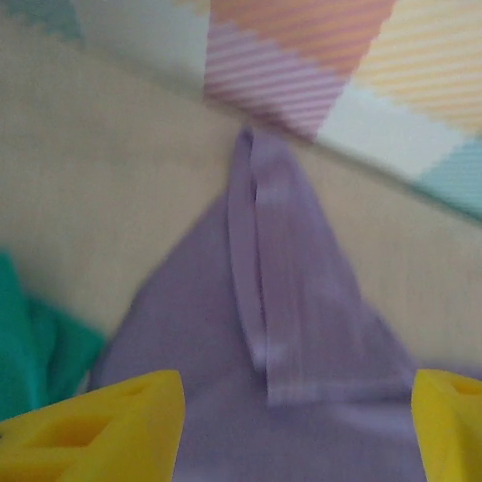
- How big is the sideways gap from the hand to the teal garment seen at (x=37, y=351), and which way? Give it in meters.
= left: 0.129
- Project the fingertip-to-teal garment seen at (x=37, y=351) vector onto the approach axis: how long is it? Give it in meters.
= 0.084
